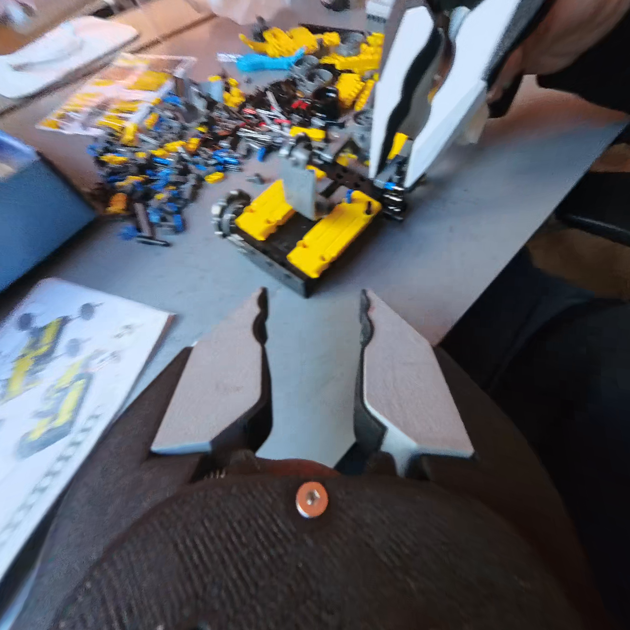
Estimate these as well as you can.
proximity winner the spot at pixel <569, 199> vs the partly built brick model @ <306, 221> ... the partly built brick model @ <306, 221>
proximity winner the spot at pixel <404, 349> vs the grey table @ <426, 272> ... the spot at pixel <404, 349>
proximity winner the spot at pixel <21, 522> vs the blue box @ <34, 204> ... the spot at pixel <21, 522>
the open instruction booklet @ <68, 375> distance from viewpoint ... 7.1 inches
